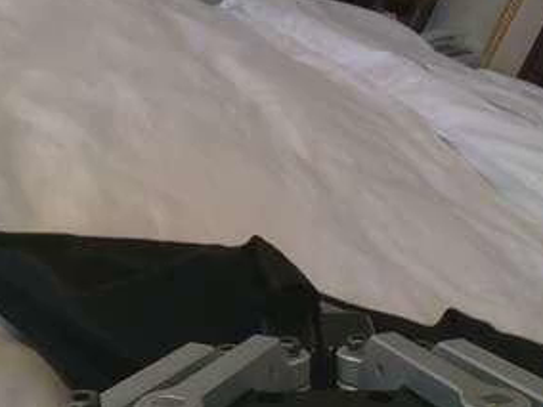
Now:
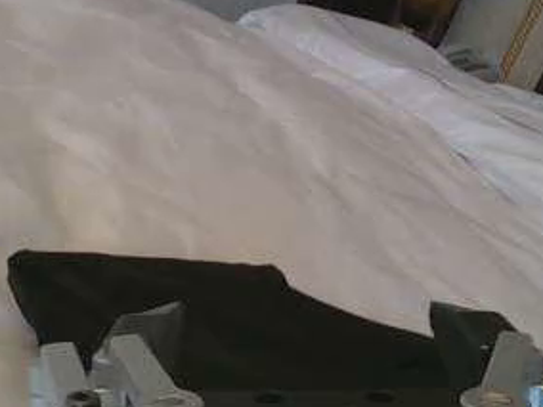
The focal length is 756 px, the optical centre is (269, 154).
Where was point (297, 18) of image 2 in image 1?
[279, 1]
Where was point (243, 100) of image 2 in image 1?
[222, 81]
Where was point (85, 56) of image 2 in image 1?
[58, 34]
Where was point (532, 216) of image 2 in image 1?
[515, 200]
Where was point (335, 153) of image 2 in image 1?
[316, 135]
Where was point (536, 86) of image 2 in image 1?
[519, 72]
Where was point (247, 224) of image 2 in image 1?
[224, 205]
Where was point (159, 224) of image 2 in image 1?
[131, 204]
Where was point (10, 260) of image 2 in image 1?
out of view
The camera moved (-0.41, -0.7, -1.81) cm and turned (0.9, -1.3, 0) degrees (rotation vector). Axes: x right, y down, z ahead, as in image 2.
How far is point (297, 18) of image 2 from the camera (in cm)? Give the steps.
Match in image 1: (279, 1)
Lens distortion: small
With the camera's turn undone = (279, 1) rotated by (-0.9, 1.3, 0) degrees = (296, 13)
Shift in y = 13 - 18 = -5 px, too small to triangulate
Estimated depth ≈ 161.5 cm
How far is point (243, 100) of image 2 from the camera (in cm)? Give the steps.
Match in image 1: (222, 81)
Lens distortion: small
With the camera's turn undone = (222, 81) rotated by (-0.9, 1.3, 0) degrees = (239, 93)
Shift in y = 93 - 100 = -7 px, too small to triangulate
Estimated depth ≈ 87.6 cm
